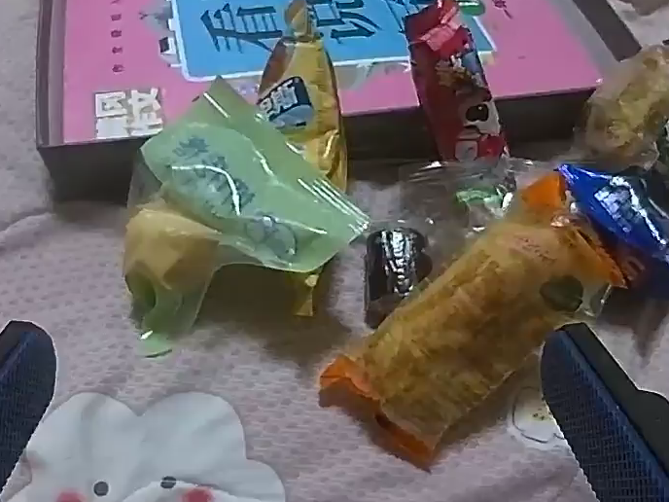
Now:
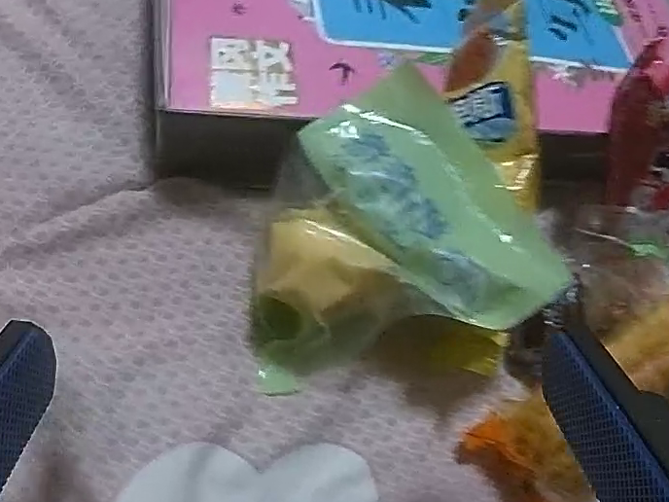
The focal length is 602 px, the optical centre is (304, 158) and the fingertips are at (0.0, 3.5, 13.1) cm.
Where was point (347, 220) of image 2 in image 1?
[175, 203]
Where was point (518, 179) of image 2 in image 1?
[324, 153]
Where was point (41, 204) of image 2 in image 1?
out of view
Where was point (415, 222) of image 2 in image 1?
[227, 197]
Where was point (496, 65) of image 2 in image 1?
[289, 65]
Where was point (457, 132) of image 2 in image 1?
[263, 124]
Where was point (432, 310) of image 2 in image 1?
[244, 261]
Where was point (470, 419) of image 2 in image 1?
[325, 365]
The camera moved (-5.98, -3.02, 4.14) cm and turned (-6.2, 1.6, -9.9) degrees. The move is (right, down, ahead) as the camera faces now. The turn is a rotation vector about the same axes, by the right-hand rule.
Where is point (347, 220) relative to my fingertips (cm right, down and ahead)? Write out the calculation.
Same point in image 1: (175, 203)
Lens distortion: small
With the camera's turn undone = (175, 203) rotated by (6.2, -1.6, 9.9) degrees = (157, 114)
Parallax in x = 157 − 347 = -190 px
Pixels from centre = 157 − 304 = -147 px
Depth = (focal length × move right − pixels from centre × move ahead) ÷ parallax = (602 × (-5.98) − (-147) × 4.14) ÷ (-190) = (-3599.96 − (-608.58)) ÷ (-190) = -2991.38 ÷ (-190) = 15.7 cm
Right of the camera = (x − centre x) × depth ÷ focal length = (347 − 304) × 15.7 ÷ 602 = 1.1 cm
Down from the camera = (y − centre y) × depth ÷ focal length = (220 − 158) × 15.7 ÷ 602 = 1.6 cm
Offset = (right, down, depth) − fingertips = (1.1, 1.6, 15.7) − (0.0, 3.5, 13.1) = (1.1, -1.9, 2.6) cm
Would the fingertips close on that exact spot? no
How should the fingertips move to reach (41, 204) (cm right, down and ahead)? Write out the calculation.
Same point in image 1: out of view, so can't triangulate
Depth by eye ≈ 16.6 cm
Right of the camera ≈ -7.8 cm
Down from the camera ≈ 1.4 cm
Offset = (right, down, depth) − fingertips = (-7.8, 1.4, 16.6) − (0.0, 3.5, 13.1) = (-7.8, -2.1, 3.5) cm
Would the fingertips close on that exact spot? no
